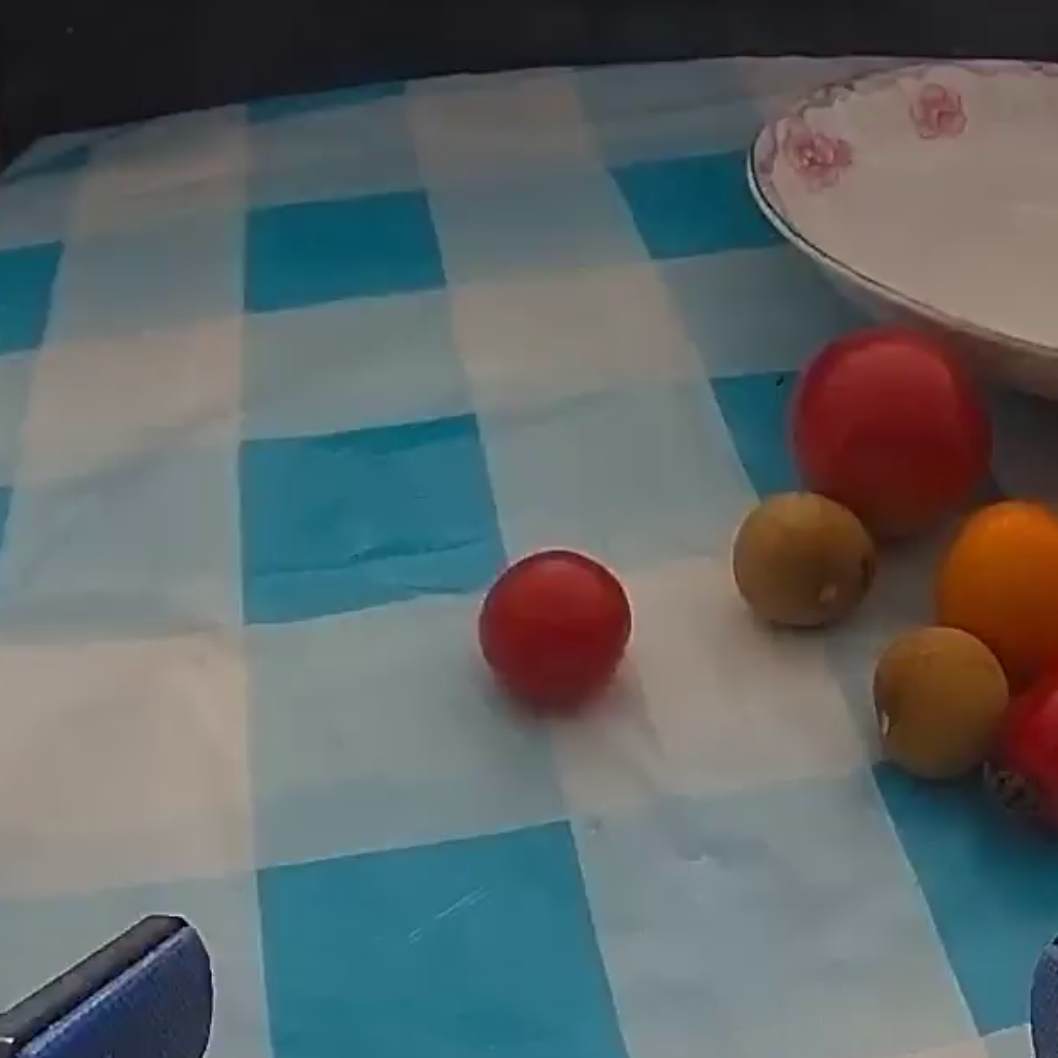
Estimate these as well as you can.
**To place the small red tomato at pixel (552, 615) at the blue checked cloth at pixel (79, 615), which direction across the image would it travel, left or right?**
left

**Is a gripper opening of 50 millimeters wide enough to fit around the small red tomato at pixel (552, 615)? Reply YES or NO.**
YES

